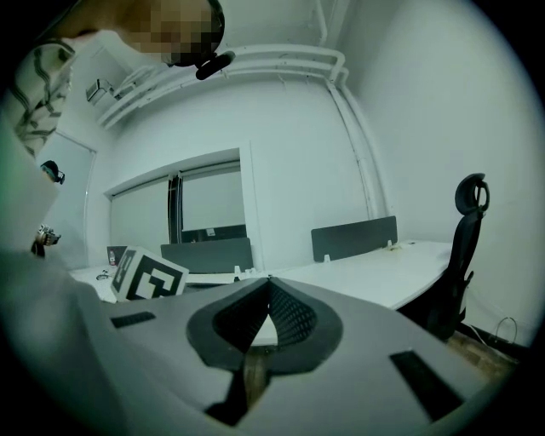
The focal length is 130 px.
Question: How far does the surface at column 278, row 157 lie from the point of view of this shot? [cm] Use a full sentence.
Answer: The surface at column 278, row 157 has a depth from the camera of 103.9cm.

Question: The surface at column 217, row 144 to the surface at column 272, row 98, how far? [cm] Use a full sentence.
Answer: distance from the surface at column 217, row 144 to the surface at column 272, row 98 is roughly 80.5cm

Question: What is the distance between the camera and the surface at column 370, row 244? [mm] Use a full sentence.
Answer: From the lens, the surface at column 370, row 244 is about 848mm away.

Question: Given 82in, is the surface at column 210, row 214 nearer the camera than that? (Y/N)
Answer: Y

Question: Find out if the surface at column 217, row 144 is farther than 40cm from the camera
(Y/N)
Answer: Y

